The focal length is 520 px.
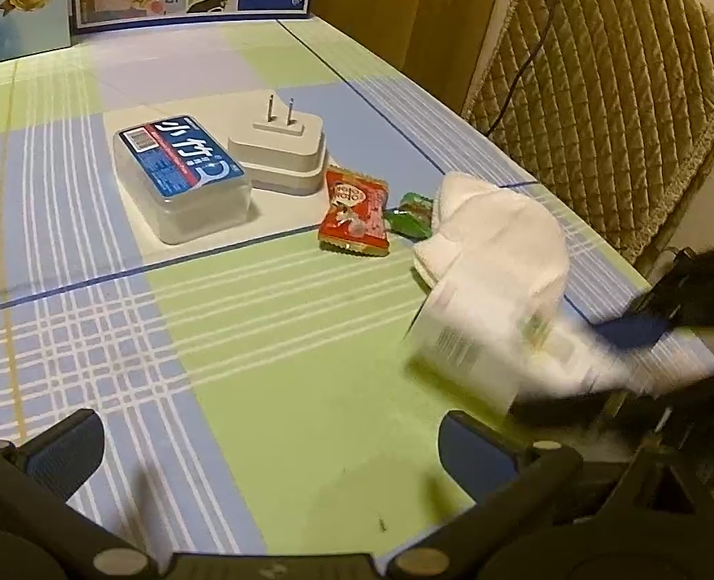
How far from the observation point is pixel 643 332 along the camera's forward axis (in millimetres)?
202

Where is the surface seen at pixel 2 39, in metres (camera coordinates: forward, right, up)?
(0.366, -0.330, 0.246)

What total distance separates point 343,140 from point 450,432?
287mm

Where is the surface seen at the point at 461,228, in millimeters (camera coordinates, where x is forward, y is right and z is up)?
(280, 58, 34)

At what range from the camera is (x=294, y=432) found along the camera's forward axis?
20.6 cm

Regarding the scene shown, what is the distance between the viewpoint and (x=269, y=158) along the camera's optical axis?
0.302 metres

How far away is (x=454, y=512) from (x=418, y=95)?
0.388m

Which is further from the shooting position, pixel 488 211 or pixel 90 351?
pixel 488 211

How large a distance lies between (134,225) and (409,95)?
0.300 meters

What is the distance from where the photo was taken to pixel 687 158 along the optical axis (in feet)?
2.001

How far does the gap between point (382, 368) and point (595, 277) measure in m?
0.183

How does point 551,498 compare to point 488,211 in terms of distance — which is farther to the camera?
point 488,211

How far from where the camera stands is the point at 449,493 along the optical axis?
7.92 inches

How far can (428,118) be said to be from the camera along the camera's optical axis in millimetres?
437

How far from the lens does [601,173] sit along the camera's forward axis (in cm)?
73.6

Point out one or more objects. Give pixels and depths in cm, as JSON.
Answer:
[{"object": "white cloth", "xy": [494, 245], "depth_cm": 27.4}, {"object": "checked tablecloth", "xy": [217, 349], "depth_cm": 22.7}, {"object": "green candy", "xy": [414, 214], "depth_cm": 30.9}, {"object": "red candy packet", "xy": [353, 210], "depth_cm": 29.4}, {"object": "blue label", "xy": [182, 183], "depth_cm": 25.3}, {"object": "white plug adapter", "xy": [279, 148], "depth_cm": 30.1}]

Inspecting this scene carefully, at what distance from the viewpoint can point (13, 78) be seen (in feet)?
1.192

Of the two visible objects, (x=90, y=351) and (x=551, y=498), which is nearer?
(x=551, y=498)
